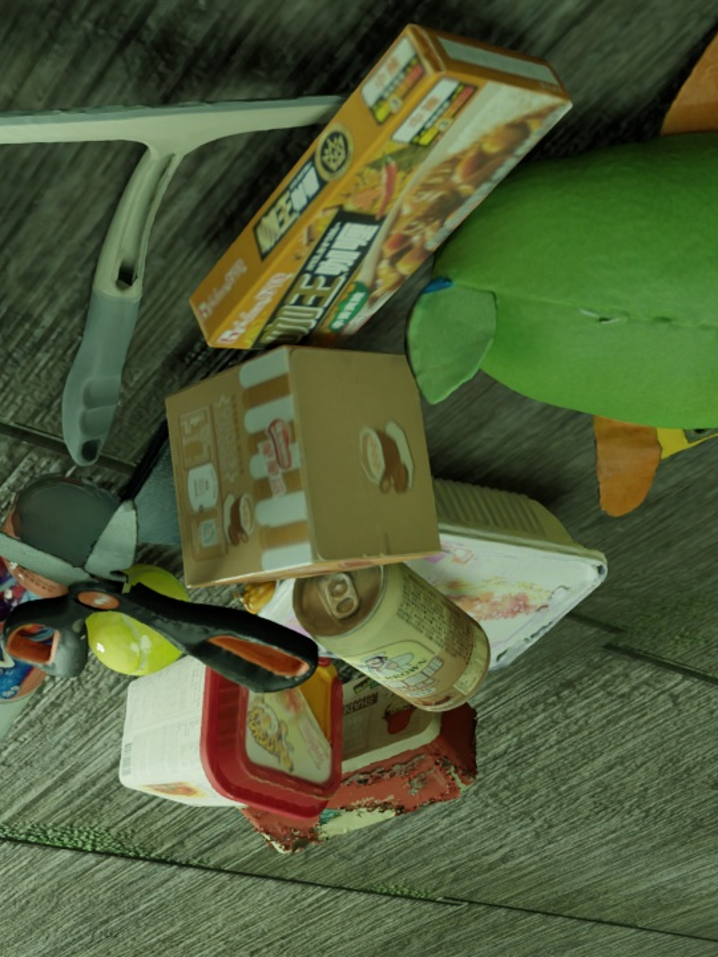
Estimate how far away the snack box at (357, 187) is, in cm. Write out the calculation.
Opposite edges: (506, 50), (222, 349)
Real size ≈ 16.0 cm
Size in the image = sqrt((506 - 222)^2 + (349 - 50)^2) = 412 px
Focal length ≈ 1220 px
Depth = focal length * real size / size in the image = 1220 * 16.0 / 412 = 47.4 cm
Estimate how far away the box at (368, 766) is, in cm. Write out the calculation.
Opposite edges: (241, 811), (474, 712)
Real size ≈ 17.9 cm
Size in the image = sqrt((474 - 241)^2 + (811 - 712)^2) = 253 px
Depth = focal length * real size / size in the image = 1220 * 17.9 / 253 = 86.3 cm
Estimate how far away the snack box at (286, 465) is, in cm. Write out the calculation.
Opposite edges: (173, 476), (427, 444)
Real size ≈ 11.6 cm
Size in the image = sqrt((427 - 173)^2 + (476 - 444)^2) = 256 px
Depth = focal length * real size / size in the image = 1220 * 11.6 / 256 = 55.3 cm
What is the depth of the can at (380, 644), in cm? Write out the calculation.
Opposite edges: (295, 580), (475, 693)
Real size ≈ 11.0 cm
Size in the image = sqrt((475 - 295)^2 + (693 - 580)^2) = 213 px
Depth = focal length * real size / size in the image = 1220 * 11.0 / 213 = 63.0 cm
